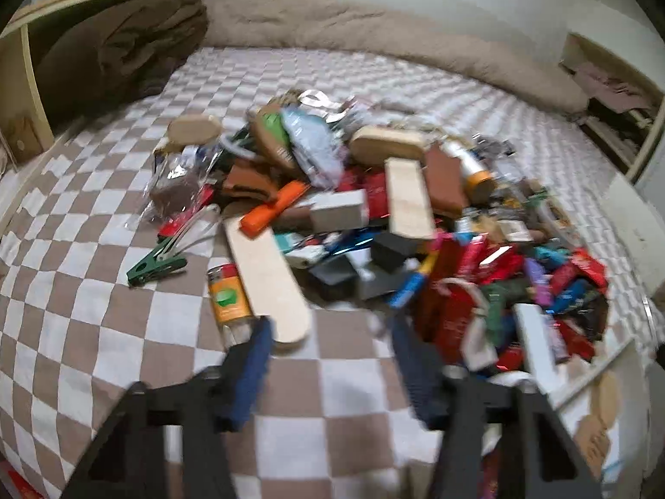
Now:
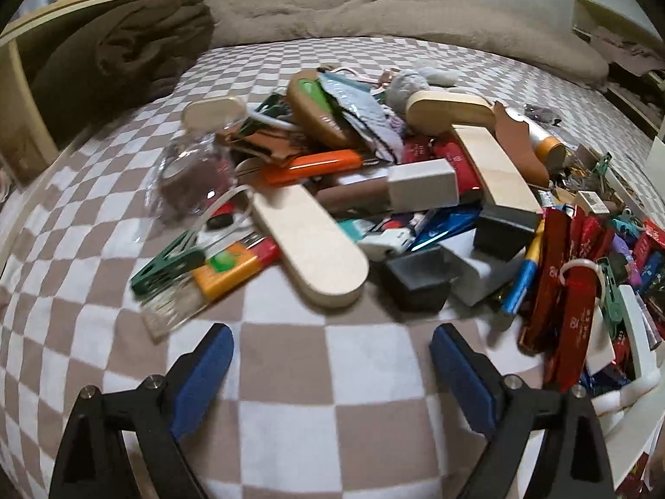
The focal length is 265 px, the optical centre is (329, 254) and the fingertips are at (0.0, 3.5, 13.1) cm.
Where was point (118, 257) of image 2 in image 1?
[112, 244]
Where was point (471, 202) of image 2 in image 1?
[381, 226]
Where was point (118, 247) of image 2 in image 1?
[112, 236]
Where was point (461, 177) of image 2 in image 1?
[375, 206]
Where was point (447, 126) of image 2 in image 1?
[382, 158]
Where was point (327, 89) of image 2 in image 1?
[285, 124]
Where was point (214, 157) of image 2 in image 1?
[194, 173]
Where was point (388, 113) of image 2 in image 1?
[335, 144]
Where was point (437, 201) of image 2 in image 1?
[348, 225]
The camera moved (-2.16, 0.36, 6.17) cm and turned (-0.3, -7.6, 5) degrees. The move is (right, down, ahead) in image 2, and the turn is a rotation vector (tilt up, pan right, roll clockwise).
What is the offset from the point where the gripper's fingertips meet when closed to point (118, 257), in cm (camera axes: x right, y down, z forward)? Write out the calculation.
Match in image 1: (112, 244)
Lens distortion: too large to triangulate
Estimated depth ~ 14.0 cm
Right of the camera ~ -14.6 cm
Down from the camera ~ 0.2 cm
From the fingertips = (right, down, depth) - fingertips = (-14.6, 0.2, 14.0) - (0.0, 3.5, 13.1) = (-14.6, -3.3, 0.9) cm
Between the fingers? no
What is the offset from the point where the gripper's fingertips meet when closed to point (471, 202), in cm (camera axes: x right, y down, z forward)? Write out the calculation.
Match in image 1: (381, 226)
Lens distortion: too large to triangulate
Estimated depth ~ 15.5 cm
Right of the camera ~ 9.4 cm
Down from the camera ~ -3.4 cm
From the fingertips = (right, down, depth) - fingertips = (9.4, -3.4, 15.5) - (0.0, 3.5, 13.1) = (9.4, -6.9, 2.4) cm
Between the fingers? no
